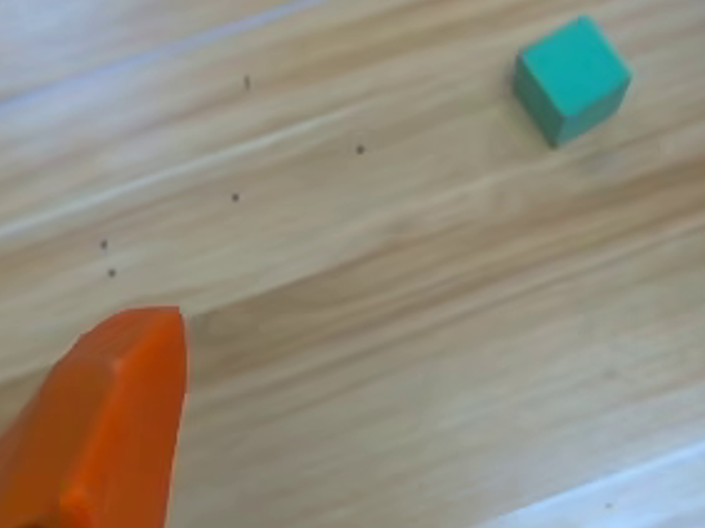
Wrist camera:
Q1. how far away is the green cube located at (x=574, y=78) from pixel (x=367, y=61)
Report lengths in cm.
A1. 11.3

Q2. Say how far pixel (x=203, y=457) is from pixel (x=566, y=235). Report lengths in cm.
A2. 20.6

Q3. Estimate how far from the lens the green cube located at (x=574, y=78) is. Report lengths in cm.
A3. 45.8

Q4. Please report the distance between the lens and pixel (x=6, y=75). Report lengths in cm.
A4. 52.9

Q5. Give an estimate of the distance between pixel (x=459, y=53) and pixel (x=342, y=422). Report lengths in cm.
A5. 19.9

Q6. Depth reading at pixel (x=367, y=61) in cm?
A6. 51.4

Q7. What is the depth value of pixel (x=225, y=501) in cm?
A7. 46.1

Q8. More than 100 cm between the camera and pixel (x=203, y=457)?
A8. No

